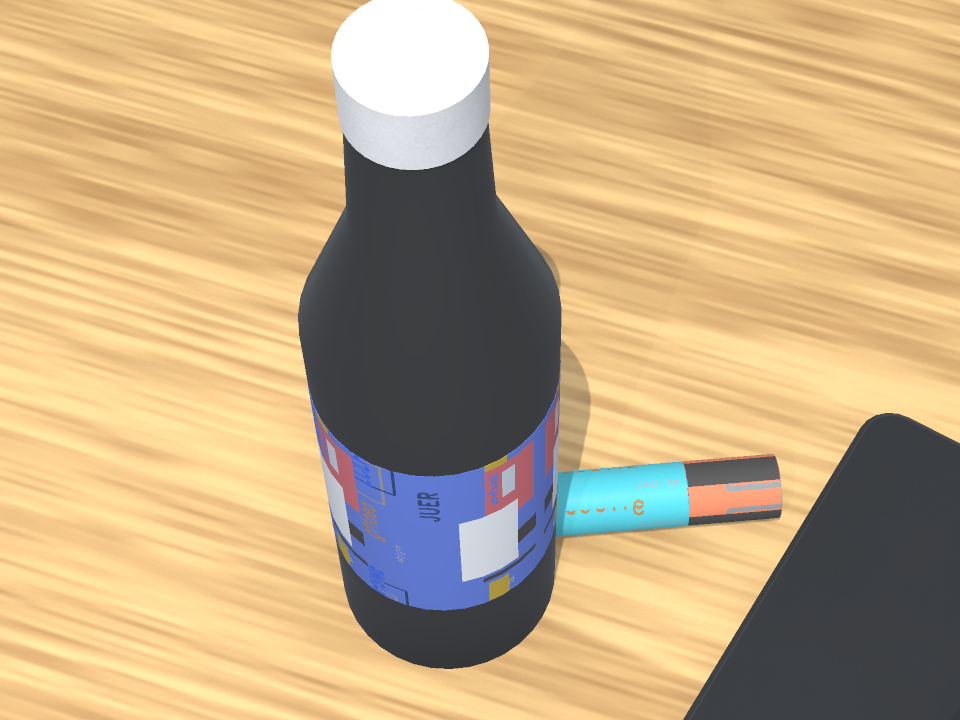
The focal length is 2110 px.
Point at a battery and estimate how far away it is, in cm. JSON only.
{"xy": [668, 495], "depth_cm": 58.9}
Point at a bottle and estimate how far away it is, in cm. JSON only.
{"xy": [432, 351], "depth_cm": 45.0}
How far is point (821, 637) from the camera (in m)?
0.576
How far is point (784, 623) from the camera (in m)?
0.579
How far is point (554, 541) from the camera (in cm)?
56.9
